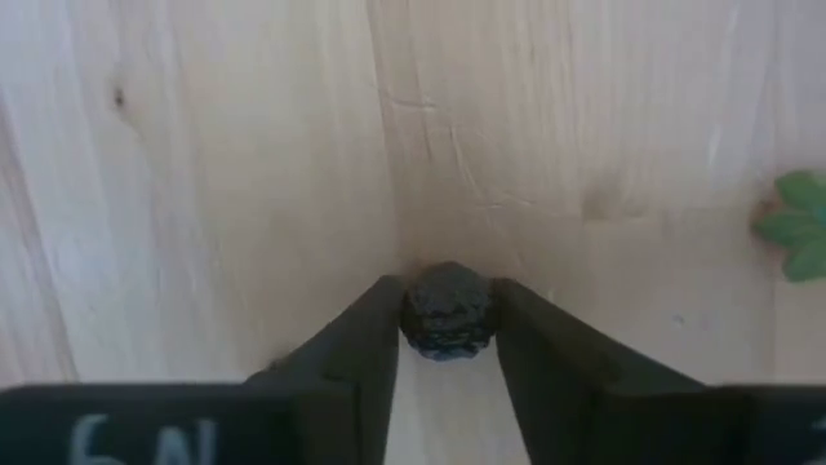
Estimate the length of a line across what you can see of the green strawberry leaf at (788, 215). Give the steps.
Actual span ≈ 2.5 cm
Edges: (788, 173), (788, 279)
Span in pixels = 279 - 173 = 106 px
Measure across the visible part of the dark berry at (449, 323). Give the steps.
Actual span ≈ 2.2 cm
Edges: (449, 262), (449, 359)
Span in pixels = 359 - 262 = 97 px
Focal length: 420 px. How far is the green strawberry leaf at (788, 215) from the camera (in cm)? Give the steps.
Distance = focal length · actual span / span in pixels = 420 · 2.5 / 106 = 9.9 cm
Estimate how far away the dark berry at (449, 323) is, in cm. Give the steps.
Distance = focal length · actual span / span in pixels = 420 · 2.2 / 97 = 9.5 cm
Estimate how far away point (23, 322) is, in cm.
10.4
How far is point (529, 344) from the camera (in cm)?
8.5
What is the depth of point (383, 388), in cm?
8.0
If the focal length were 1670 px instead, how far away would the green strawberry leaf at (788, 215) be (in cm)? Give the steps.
Distance = focal length · actual span / span in pixels = 1670 · 2.5 / 106 = 39.4 cm
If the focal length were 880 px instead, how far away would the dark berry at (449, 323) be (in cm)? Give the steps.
Distance = focal length · actual span / span in pixels = 880 · 2.2 / 97 = 20.0 cm
